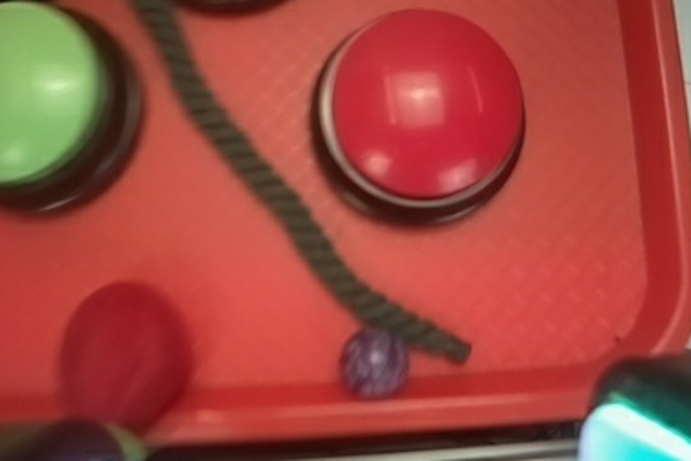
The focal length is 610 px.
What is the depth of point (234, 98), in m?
0.252
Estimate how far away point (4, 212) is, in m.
0.245
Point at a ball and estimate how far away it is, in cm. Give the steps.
Pixel: (375, 364)
Edge pixels: (340, 362), (408, 362)
Apparent size = 408 - 340 = 68 px
Physical size ~ 2.5 cm
Distance = focal length * physical size / apparent size = 610 * 2.5 / 68 = 22.4 cm
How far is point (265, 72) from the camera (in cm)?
25.4
